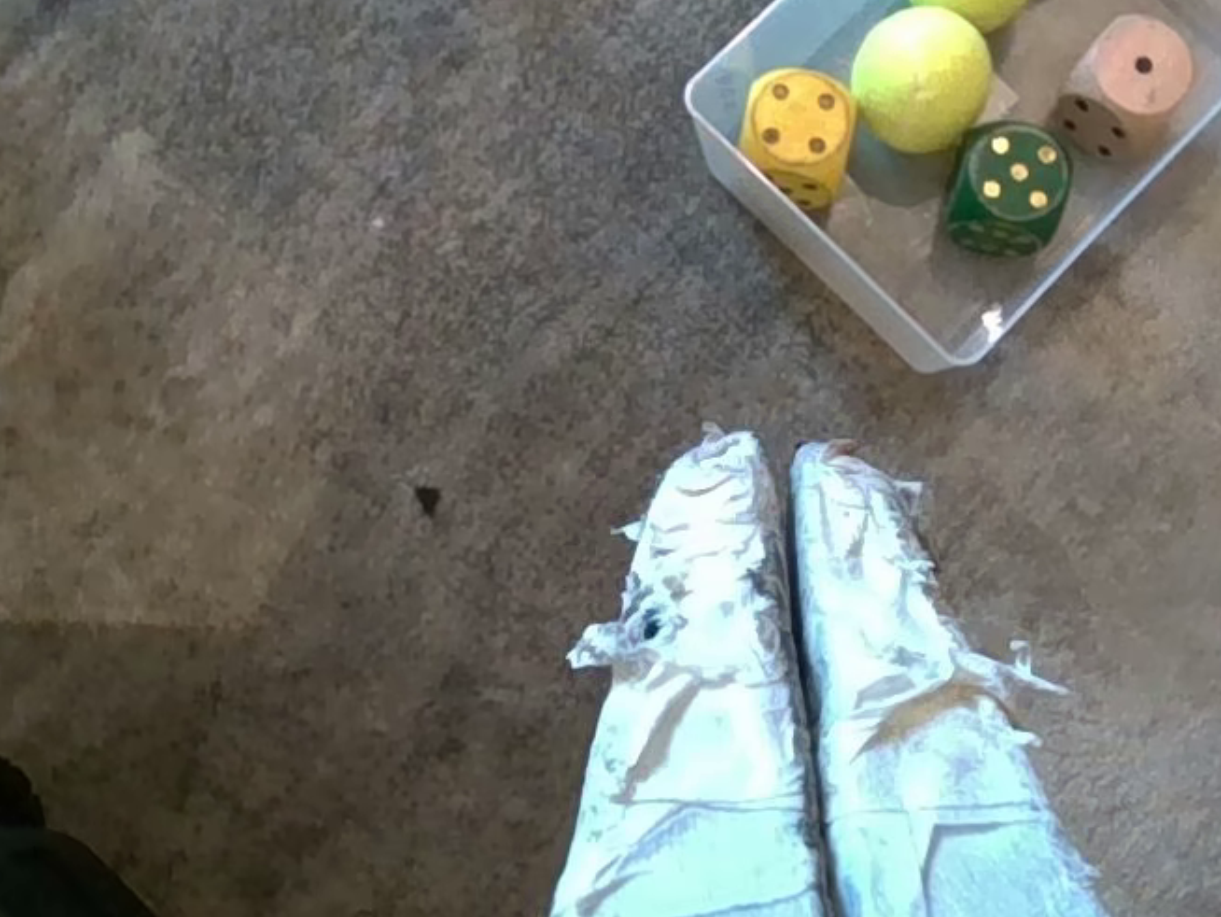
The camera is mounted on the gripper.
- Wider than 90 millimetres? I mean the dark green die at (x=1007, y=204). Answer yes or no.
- No
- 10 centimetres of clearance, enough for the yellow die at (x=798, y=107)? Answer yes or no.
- Yes
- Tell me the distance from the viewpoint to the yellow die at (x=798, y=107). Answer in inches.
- 21.9 inches
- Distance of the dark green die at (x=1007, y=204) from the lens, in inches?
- 21.9 inches
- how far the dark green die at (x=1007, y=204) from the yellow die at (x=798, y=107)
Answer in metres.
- 0.107 metres
